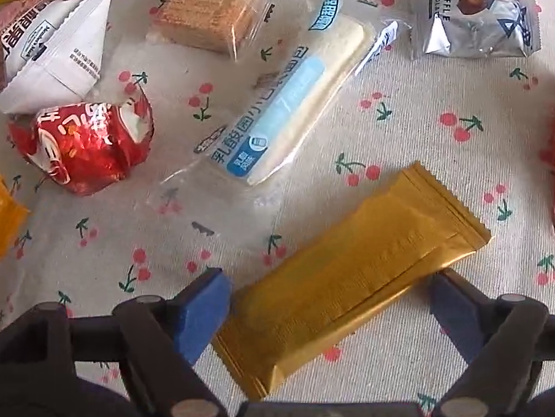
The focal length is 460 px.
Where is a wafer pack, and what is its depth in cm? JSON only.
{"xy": [209, 9], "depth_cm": 19.1}
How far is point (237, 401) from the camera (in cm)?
14.8
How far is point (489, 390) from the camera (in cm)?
6.0
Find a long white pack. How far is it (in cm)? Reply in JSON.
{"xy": [284, 97], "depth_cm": 16.4}
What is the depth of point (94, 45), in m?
0.190
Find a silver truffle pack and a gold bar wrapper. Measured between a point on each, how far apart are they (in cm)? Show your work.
Silver truffle pack: at (473, 31), depth ≈ 17.9 cm
Gold bar wrapper: at (350, 277), depth ≈ 14.9 cm
Difference across the image ≈ 10.8 cm
Depth difference = 17.9 - 14.9 = 3.0 cm
Total distance = √(difference across the image² + depth difference²) = √(10.8² + 3.0²) = 11.2 cm
